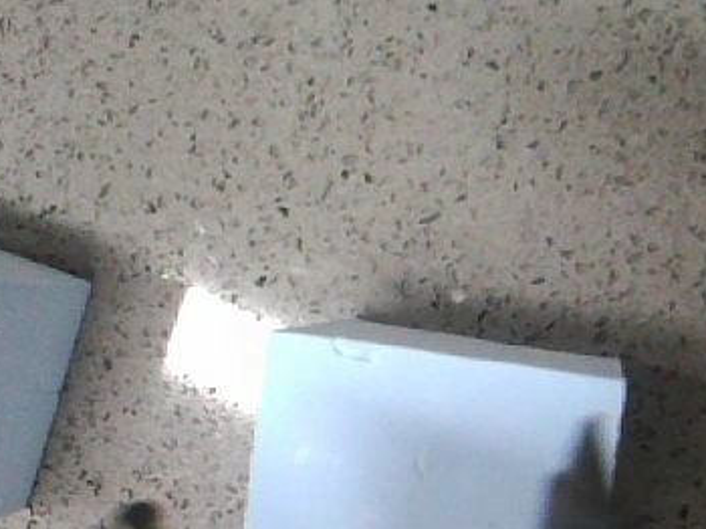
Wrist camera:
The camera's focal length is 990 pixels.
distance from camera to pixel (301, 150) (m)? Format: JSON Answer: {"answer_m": 0.233}
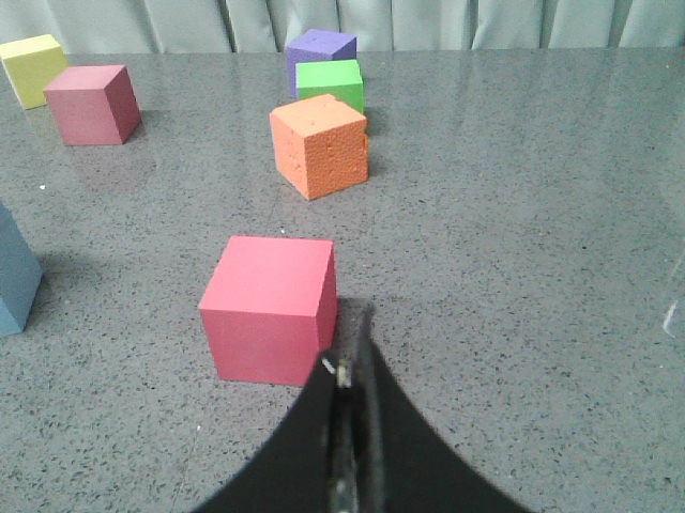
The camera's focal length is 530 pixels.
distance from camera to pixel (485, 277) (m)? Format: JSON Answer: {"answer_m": 0.365}
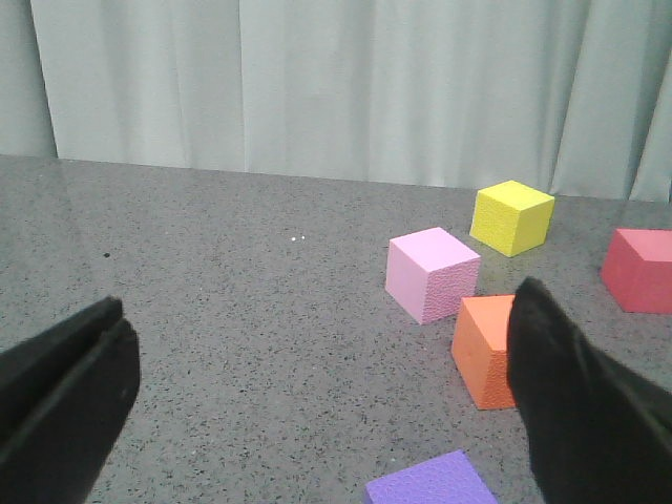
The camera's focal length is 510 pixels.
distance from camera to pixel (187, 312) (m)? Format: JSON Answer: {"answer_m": 0.479}
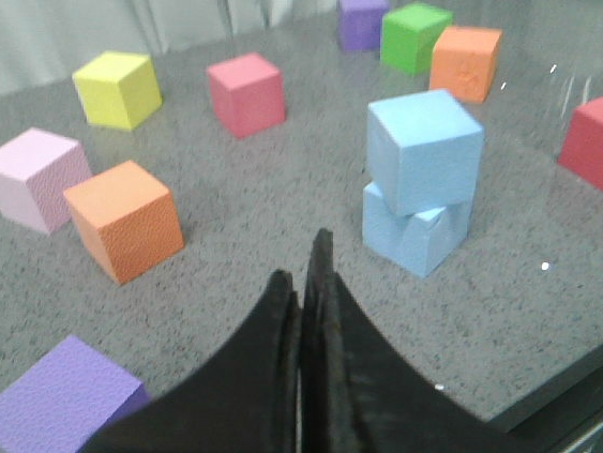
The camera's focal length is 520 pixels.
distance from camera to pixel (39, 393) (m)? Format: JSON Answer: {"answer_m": 0.282}
